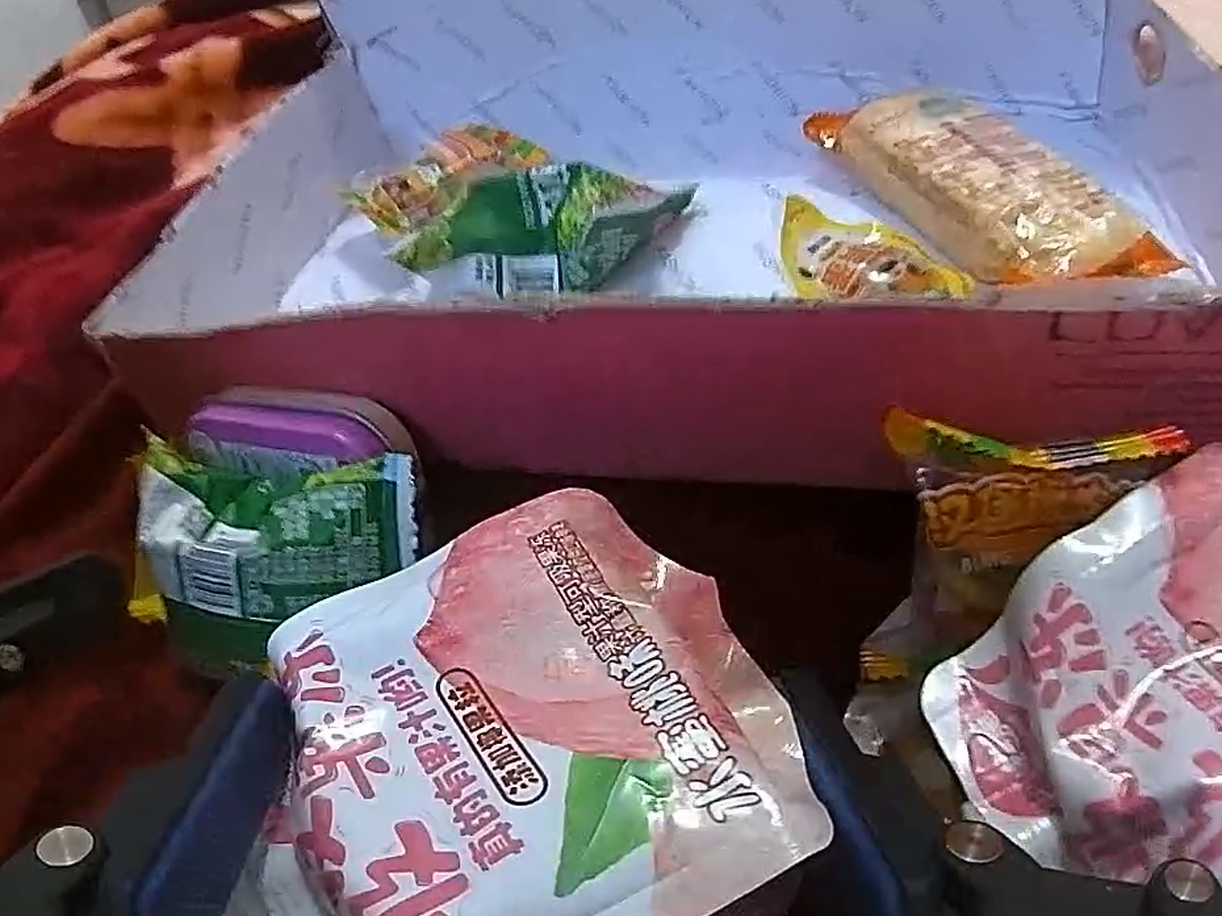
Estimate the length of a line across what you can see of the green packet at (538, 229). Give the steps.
Real size ≈ 6.5 cm
Endpoints: (418, 229), (665, 229)
Apparent size = 665 - 418 = 247 px
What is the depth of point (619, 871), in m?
0.084
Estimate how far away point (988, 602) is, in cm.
11.1
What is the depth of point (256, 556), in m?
0.143
